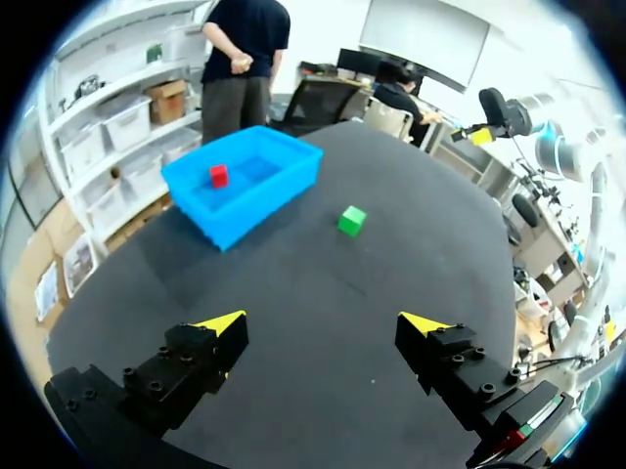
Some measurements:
> Which sideways nudge to the green cube at <353, 219> is the risky one with the red cube at <218, 171> nearby, right or left from the camera's view?
left
> If the two objects switched spots, which would shift left in the camera's view, the red cube at <218, 171> or the green cube at <353, 219>?
the green cube
